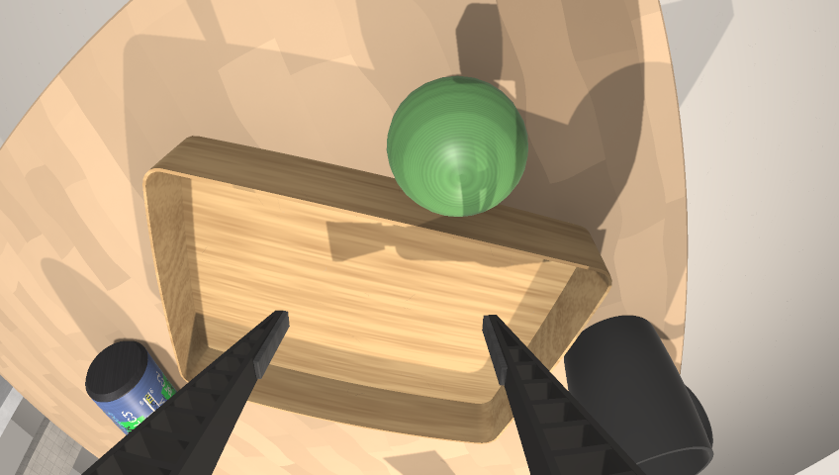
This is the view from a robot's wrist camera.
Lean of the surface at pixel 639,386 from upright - 2°
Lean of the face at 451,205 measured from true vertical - 61°
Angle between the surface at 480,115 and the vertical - 40°
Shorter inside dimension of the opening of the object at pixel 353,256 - 17.2 cm
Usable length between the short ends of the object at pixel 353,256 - 23.0 cm
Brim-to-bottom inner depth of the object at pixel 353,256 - 3.6 cm
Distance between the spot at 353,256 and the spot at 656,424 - 19.2 cm
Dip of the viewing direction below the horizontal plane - 55°
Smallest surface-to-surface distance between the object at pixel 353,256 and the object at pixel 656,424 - 2.6 cm
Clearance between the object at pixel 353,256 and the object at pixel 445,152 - 0.7 cm
